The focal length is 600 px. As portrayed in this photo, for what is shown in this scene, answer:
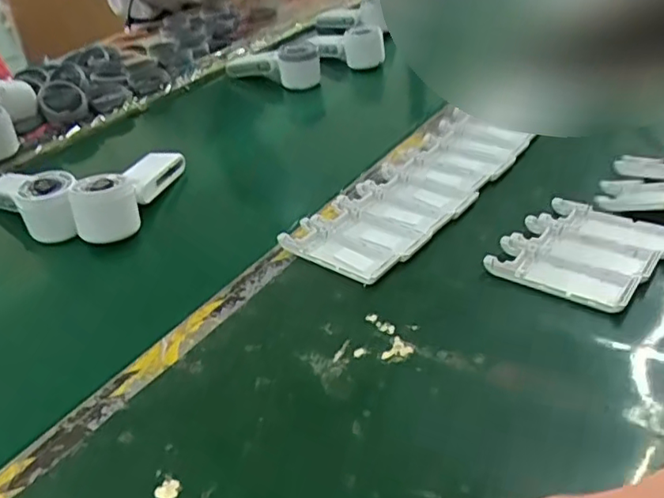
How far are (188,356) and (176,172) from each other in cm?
31.6

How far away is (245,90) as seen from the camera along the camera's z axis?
3.333 ft

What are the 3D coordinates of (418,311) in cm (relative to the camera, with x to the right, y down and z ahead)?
(6.4, 4.6, 44.1)

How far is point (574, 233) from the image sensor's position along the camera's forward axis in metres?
0.493

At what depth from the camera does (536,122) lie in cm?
83.8

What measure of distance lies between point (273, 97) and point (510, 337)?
2.213ft

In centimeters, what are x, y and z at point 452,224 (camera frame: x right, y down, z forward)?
(10.6, -2.1, 52.8)

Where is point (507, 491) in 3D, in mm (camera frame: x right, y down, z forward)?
(91, 125, 310)

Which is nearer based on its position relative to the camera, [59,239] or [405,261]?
[405,261]

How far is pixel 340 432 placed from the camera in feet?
1.187

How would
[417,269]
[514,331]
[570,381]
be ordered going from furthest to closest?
[417,269]
[514,331]
[570,381]

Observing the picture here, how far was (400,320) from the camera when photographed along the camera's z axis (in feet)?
1.436

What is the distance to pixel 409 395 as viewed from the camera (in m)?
0.383

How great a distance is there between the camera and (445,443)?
344 millimetres

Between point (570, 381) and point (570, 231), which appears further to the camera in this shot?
point (570, 231)

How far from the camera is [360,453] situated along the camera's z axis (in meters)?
0.347

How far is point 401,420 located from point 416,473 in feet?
0.133

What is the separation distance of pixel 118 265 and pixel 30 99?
345 mm

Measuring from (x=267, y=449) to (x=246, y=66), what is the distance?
744 millimetres

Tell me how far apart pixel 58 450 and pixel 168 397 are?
2.85 inches

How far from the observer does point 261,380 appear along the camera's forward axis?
1.320 ft

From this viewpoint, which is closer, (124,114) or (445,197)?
(445,197)

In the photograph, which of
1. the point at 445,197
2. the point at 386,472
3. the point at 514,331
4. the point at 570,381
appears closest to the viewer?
the point at 386,472
